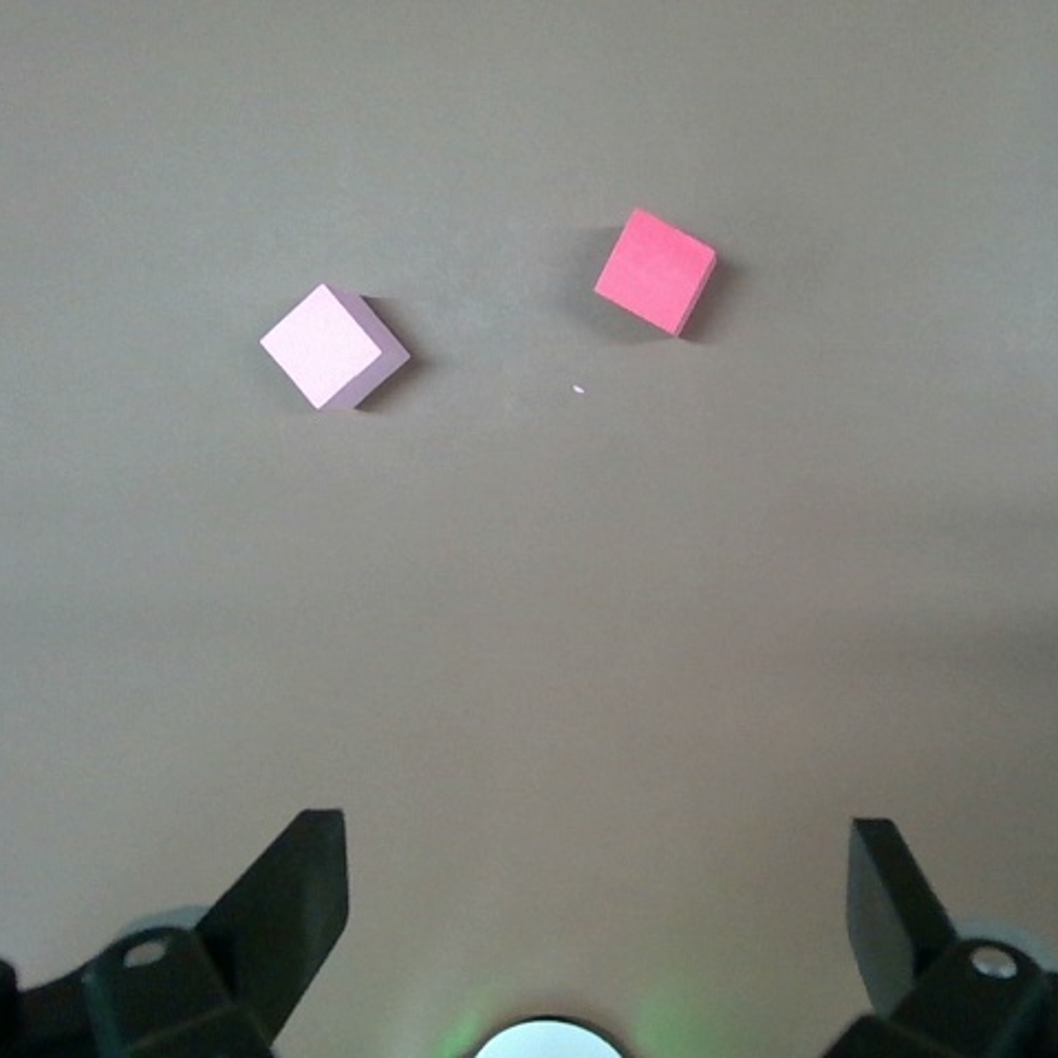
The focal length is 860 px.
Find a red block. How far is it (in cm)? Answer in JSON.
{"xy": [655, 272], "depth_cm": 55.4}
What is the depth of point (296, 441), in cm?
64.8
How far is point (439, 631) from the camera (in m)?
0.67
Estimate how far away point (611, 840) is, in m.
0.69
